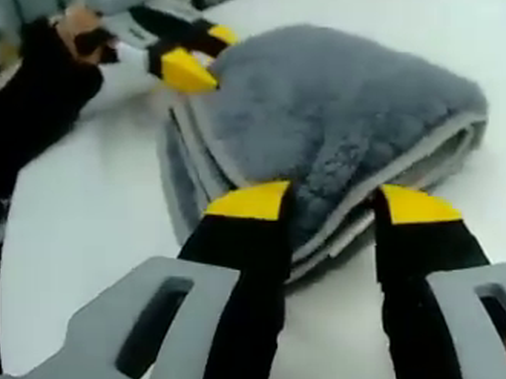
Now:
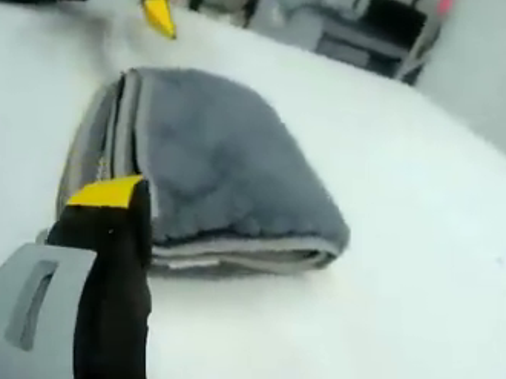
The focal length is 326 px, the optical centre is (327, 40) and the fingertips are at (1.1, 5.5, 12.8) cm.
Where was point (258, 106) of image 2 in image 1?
[311, 34]
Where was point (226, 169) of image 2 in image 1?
[319, 111]
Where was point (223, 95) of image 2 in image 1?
[272, 47]
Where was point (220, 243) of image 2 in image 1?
[358, 190]
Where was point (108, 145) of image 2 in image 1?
[194, 181]
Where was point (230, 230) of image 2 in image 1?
[363, 172]
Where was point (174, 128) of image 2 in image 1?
[244, 112]
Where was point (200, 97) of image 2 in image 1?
[251, 64]
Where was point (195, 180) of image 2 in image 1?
[295, 147]
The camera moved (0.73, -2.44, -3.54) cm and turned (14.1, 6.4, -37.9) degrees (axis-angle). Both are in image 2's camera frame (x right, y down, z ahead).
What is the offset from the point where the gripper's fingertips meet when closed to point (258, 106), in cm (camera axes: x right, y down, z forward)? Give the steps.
Match in image 1: (311, 34)
Lens distortion: too large to triangulate
Estimated depth ≈ 28.9 cm
Right of the camera ≈ -6.3 cm
Down from the camera ≈ 6.0 cm
From the fingertips = (right, down, depth) - fingertips = (-6.3, 6.0, 28.9) - (1.1, 5.5, 12.8) = (-7.4, 0.5, 16.1) cm
Between the fingers? no
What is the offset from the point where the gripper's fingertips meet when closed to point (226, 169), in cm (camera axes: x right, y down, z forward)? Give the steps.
Match in image 1: (319, 111)
Lens distortion: too large to triangulate
Estimated depth ≈ 18.8 cm
Right of the camera ≈ -6.4 cm
Down from the camera ≈ 8.2 cm
From the fingertips = (right, down, depth) - fingertips = (-6.4, 8.2, 18.8) - (1.1, 5.5, 12.8) = (-7.5, 2.7, 6.0) cm
Between the fingers? no
